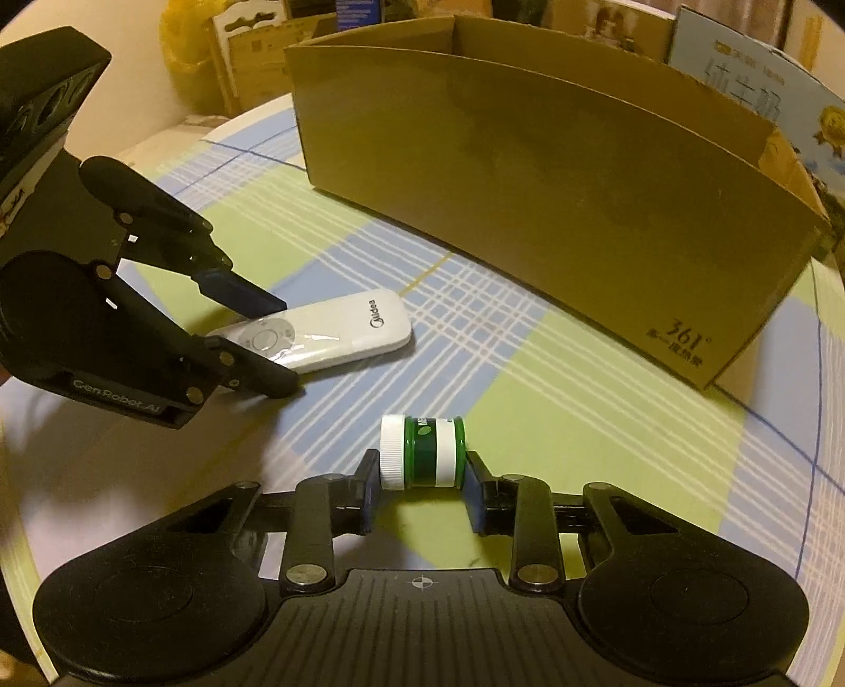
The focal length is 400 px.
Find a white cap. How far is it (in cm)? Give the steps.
Location: (391, 452)
Edges: (391, 490), (392, 415)
Apparent size = √((392 − 391)² + (490 − 415)²) = 75 px
True size ≈ 2.6 cm
Depth = focal length × true size / apparent size = 400 × 2.6 / 75 = 13.9 cm
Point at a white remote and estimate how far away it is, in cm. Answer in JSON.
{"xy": [359, 325], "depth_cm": 19.6}
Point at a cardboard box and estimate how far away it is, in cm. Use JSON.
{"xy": [579, 165], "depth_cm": 15.0}
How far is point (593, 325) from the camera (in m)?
0.216
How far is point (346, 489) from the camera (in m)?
0.099
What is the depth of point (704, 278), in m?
0.144
